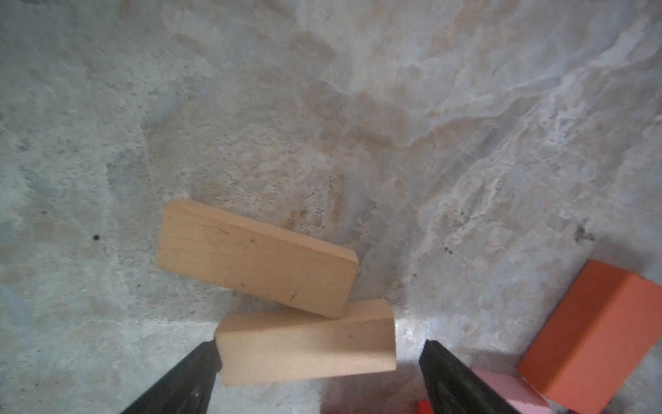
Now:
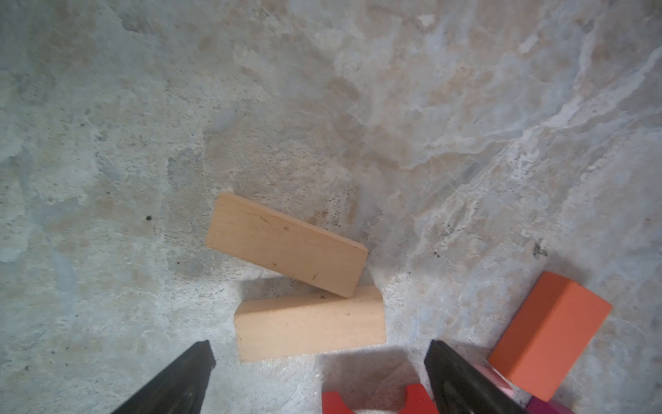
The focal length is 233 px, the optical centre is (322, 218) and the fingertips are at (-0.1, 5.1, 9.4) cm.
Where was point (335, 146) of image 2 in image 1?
[309, 126]
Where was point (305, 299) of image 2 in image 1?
[295, 316]
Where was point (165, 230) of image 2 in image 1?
[118, 250]
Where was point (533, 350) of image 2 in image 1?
[577, 359]
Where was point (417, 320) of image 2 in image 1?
[427, 329]
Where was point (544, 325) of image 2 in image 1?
[592, 329]
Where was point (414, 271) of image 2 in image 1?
[420, 273]
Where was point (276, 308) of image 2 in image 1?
[262, 328]
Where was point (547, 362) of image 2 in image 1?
[596, 371]
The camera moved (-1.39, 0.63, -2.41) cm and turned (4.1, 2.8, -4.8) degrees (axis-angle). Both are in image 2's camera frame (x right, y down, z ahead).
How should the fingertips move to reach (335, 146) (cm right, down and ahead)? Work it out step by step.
Match in image 1: (309, 126)
Lens distortion: small
With the camera's turn undone = (309, 126) rotated by (-4.1, -2.8, 4.8) degrees = (305, 143)
Disparity in x = 305 - 335 = -30 px
Pixels from centre = 305 - 322 = -17 px
Depth = (focal length * move right - pixels from centre * move ahead) / disparity = (233 * (-1.39) - (-17) * (-2.41)) / (-30) = (-323.87 - 40.97) / (-30) = -364.84 / (-30) = 12.2 cm
Right of the camera: about 0.7 cm
Down from the camera: about -3.5 cm
From the fingertips = (right, down, depth) - fingertips = (0.7, -3.5, 12.2) - (-0.1, 5.1, 9.4) = (0.8, -8.6, 2.8) cm
Between the fingers? no
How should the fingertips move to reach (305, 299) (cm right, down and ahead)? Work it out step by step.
Match in image 1: (295, 316)
Lens distortion: small
With the camera's turn undone = (295, 316) rotated by (-4.1, -2.8, 4.8) degrees = (273, 334)
Disparity in y = 334 - 299 = 35 px
Pixels from centre = 334 - 218 = 116 px
Depth = (focal length * move down - pixels from centre * move ahead) / disparity = (233 * 0.63 - 116 * (-2.41)) / 35 = (146.79 - (-279.56)) / 35 = 426.35 / 35 = 12.2 cm
Right of the camera: about -0.9 cm
Down from the camera: about 4.0 cm
From the fingertips = (right, down, depth) - fingertips = (-0.9, 4.0, 12.2) - (-0.1, 5.1, 9.4) = (-0.8, -1.1, 2.8) cm
Between the fingers? no
